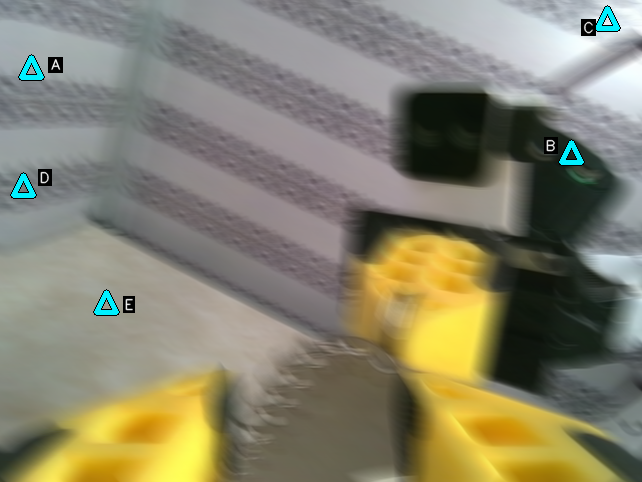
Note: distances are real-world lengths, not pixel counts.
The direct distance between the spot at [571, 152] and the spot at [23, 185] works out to 69 centimetres.
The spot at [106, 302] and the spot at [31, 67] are 33 centimetres apart.
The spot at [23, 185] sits 58 centimetres from the camera.
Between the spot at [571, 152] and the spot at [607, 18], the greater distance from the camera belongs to the spot at [607, 18].
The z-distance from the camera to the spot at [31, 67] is 52 centimetres.
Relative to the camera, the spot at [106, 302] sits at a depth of 55 centimetres.
